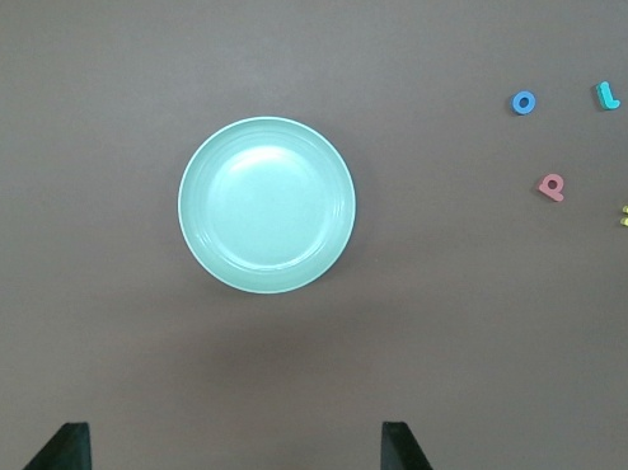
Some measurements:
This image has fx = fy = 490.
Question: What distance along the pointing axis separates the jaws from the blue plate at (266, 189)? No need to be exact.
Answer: ~413 mm

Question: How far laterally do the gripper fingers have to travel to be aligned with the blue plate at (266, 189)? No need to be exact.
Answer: right by 7 mm

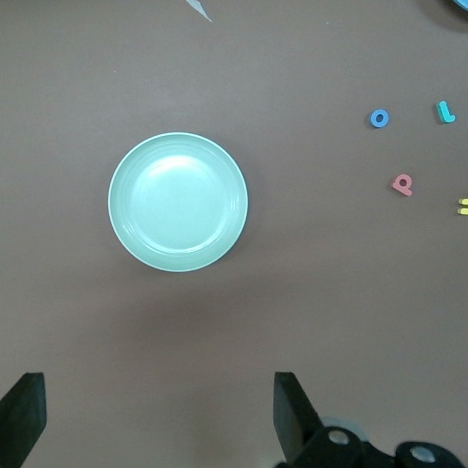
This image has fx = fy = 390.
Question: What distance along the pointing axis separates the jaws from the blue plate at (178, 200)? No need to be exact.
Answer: ~413 mm

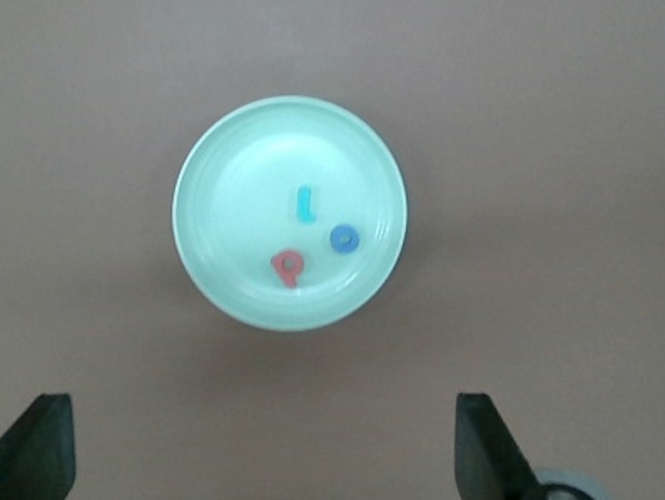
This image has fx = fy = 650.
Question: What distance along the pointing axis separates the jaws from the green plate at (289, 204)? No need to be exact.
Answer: ~405 mm

